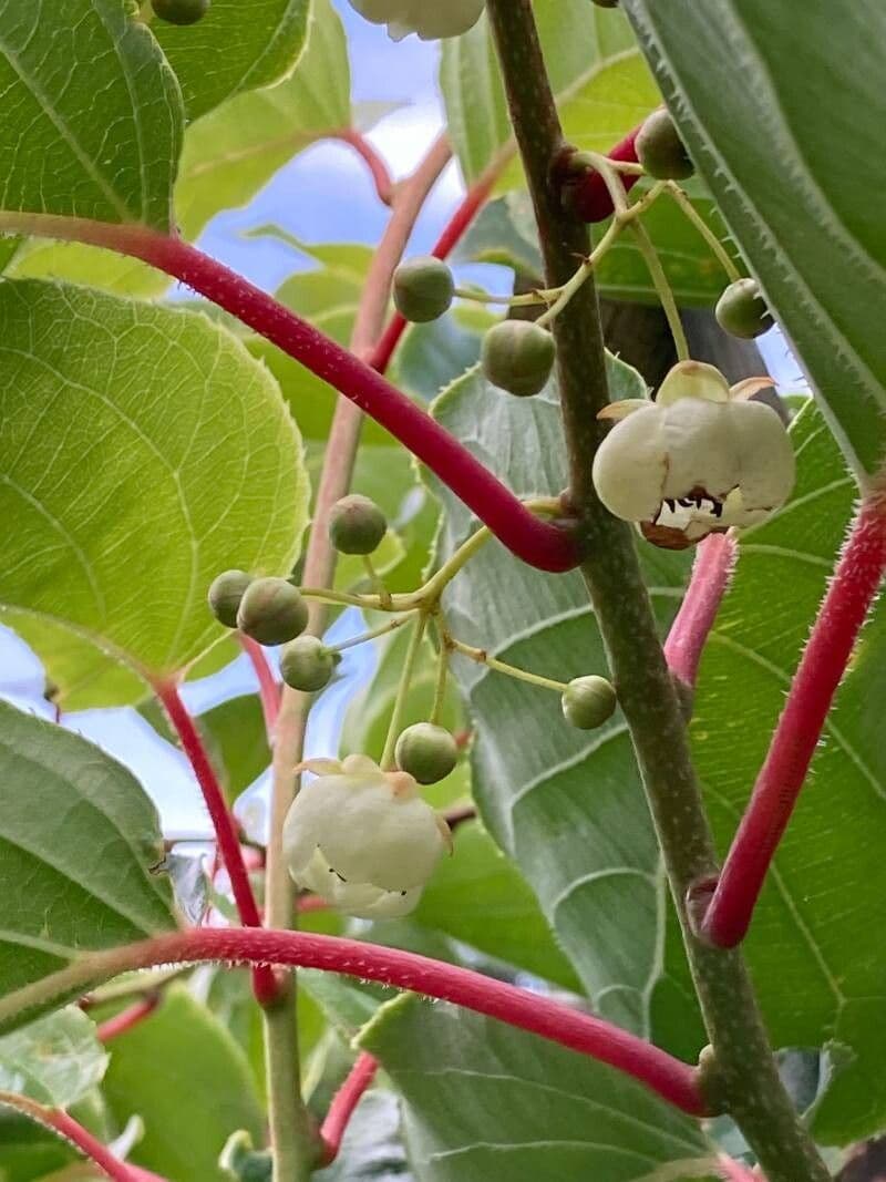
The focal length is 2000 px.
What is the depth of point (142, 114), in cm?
14.6
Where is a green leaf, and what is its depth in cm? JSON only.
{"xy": [529, 725], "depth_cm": 19.6}
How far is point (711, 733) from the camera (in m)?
0.178
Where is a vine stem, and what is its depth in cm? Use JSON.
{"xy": [219, 823], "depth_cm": 18.3}
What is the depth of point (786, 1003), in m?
0.187
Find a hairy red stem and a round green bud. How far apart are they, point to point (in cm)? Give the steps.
Hairy red stem: at (428, 985), depth ≈ 15.1 cm
Round green bud: at (517, 357), depth ≈ 13.3 cm
Gap across the image ≈ 4.6 cm
Depth gap = 15.1 − 13.3 = 1.8 cm
Distance = √(gap across the image² + depth gap²) = √(4.6² + 1.8²) = 4.9 cm
